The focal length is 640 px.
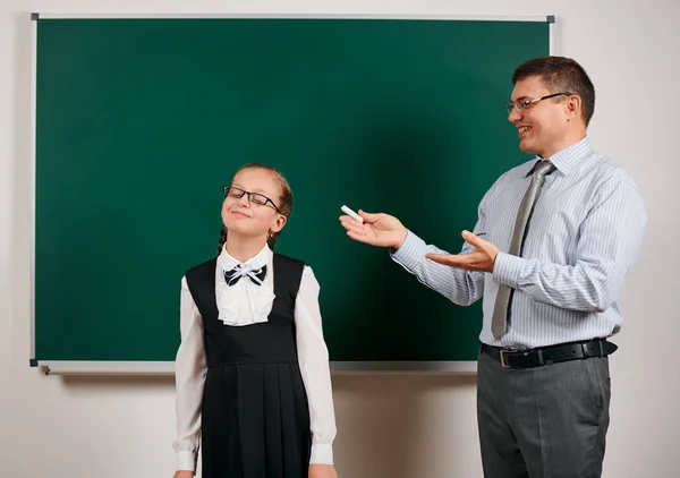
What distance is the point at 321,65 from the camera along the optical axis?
2.47 metres

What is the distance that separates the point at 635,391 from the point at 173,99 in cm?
217

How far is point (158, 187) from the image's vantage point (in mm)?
2471

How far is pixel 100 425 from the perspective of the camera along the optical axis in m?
2.55

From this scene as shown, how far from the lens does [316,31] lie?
2.47 meters

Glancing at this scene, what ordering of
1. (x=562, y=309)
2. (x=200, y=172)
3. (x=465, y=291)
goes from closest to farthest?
(x=562, y=309), (x=465, y=291), (x=200, y=172)

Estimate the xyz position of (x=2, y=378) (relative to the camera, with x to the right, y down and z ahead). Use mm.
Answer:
(-1348, 559, 2547)

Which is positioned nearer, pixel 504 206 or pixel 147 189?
pixel 504 206

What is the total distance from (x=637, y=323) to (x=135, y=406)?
204cm

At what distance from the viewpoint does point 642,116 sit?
2.55 metres

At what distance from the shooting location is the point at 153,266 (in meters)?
2.47

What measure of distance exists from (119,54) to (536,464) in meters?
2.06

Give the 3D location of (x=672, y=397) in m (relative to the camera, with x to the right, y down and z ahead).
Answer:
(1.33, 0.63, 2.55)

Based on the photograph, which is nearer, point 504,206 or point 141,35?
point 504,206

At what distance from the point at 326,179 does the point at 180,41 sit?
784mm

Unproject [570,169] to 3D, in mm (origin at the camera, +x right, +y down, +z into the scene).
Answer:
(645, -195, 1782)

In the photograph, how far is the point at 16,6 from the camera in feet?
8.34

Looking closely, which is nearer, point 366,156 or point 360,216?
point 360,216

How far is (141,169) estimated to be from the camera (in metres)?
2.47

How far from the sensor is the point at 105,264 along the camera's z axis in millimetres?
2475

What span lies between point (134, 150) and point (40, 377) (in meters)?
0.99

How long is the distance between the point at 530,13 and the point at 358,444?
1.86m

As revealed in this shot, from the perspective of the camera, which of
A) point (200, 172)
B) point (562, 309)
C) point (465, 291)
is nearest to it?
point (562, 309)
